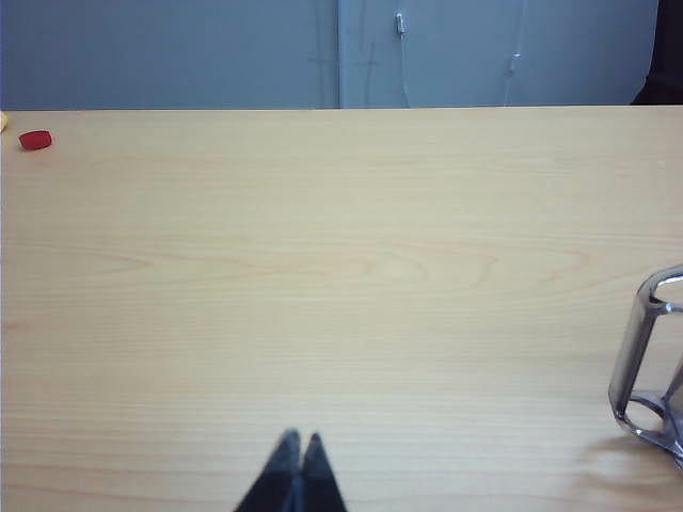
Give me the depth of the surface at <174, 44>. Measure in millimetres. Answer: 1719
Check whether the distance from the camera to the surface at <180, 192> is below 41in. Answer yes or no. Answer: Yes
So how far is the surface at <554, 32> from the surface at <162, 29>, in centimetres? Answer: 136.6
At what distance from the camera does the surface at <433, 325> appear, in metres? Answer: 0.316
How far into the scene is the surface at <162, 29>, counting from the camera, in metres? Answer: 1.691
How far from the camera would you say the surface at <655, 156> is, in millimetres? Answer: 534
